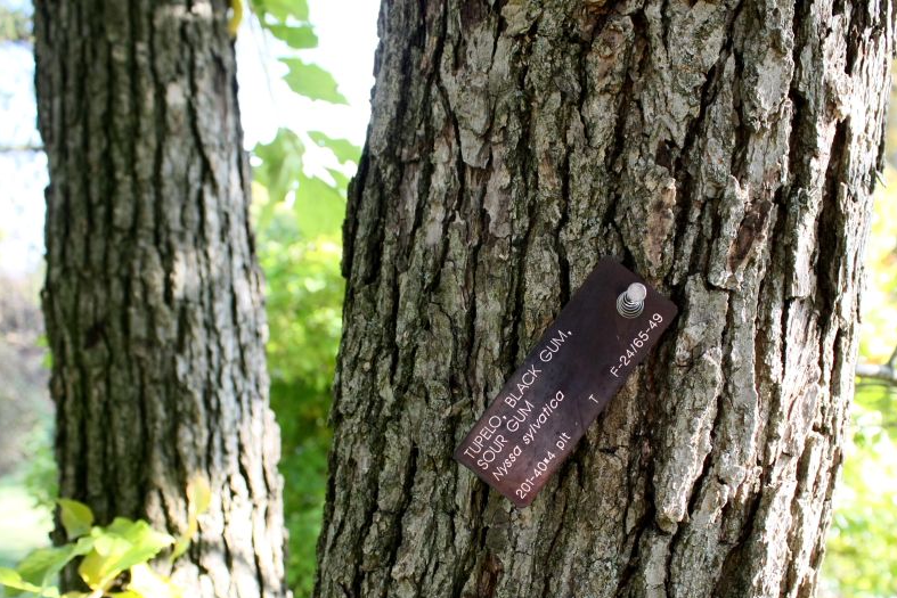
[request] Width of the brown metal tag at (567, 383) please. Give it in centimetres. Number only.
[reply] 3.5
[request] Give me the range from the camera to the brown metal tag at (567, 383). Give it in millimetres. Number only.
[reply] 425
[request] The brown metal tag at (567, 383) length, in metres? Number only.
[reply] 0.099
